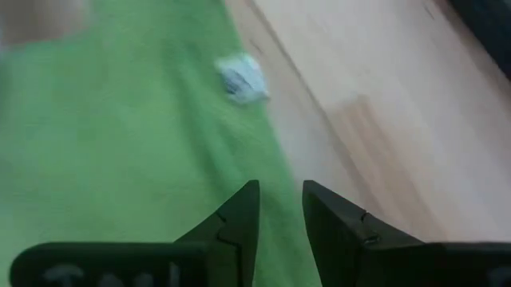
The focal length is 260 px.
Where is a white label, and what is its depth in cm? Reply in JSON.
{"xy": [242, 77], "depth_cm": 13.1}
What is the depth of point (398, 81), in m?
0.135
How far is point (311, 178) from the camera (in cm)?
12.5
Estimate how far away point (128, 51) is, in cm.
13.3
